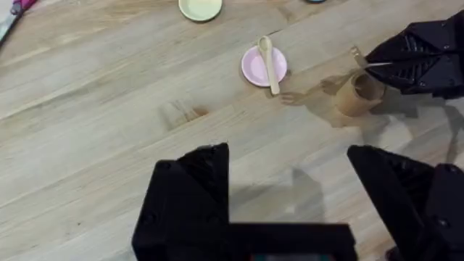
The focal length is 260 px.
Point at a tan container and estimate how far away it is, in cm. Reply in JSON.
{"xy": [355, 100], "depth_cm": 40.3}
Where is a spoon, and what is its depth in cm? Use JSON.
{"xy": [264, 43], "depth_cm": 46.4}
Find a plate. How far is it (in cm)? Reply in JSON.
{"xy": [254, 69], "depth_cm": 46.6}
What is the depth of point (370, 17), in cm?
50.3
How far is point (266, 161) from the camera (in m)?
0.430
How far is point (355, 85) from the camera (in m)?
0.429
